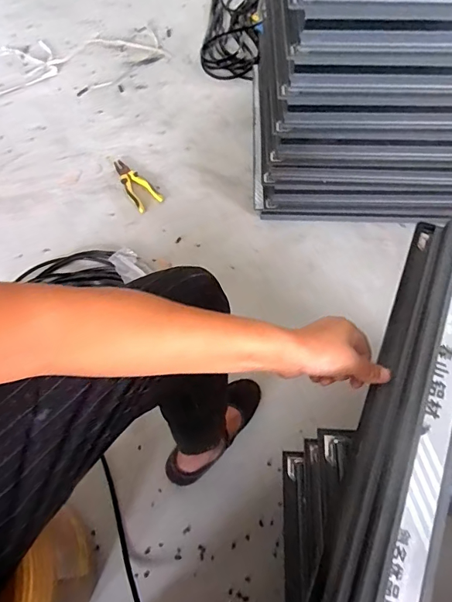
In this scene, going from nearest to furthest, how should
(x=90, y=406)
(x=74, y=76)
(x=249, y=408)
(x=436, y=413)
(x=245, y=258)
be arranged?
(x=436, y=413)
(x=90, y=406)
(x=249, y=408)
(x=245, y=258)
(x=74, y=76)

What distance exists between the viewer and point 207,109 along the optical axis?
4.340 ft

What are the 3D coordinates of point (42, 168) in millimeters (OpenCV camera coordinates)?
(-512, -371, 1215)

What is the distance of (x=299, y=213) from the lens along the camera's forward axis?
1.110 m

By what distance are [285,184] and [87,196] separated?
1.760ft

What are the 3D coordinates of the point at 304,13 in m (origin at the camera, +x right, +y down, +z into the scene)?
(0.120, -0.439, 0.664)

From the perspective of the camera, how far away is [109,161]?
1.233 meters

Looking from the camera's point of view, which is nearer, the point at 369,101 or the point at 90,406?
the point at 90,406

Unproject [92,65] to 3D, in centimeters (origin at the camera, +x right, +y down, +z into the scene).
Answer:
(-42.6, -75.3, 138.8)

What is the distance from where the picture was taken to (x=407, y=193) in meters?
1.046

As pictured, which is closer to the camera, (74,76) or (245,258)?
(245,258)

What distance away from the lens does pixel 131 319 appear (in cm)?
35.2

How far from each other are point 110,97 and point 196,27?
42.7 centimetres

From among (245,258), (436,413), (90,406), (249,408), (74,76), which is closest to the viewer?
(436,413)

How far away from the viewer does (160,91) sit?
1.366 m

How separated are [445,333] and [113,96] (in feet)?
4.184

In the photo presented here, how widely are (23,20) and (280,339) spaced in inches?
62.19

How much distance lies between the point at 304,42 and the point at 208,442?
67.5 cm

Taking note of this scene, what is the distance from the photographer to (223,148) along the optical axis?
1235 mm

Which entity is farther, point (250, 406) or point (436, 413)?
point (250, 406)

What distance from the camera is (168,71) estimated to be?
140.7 cm

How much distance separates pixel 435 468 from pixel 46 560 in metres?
0.450

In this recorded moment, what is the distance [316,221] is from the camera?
1133 mm
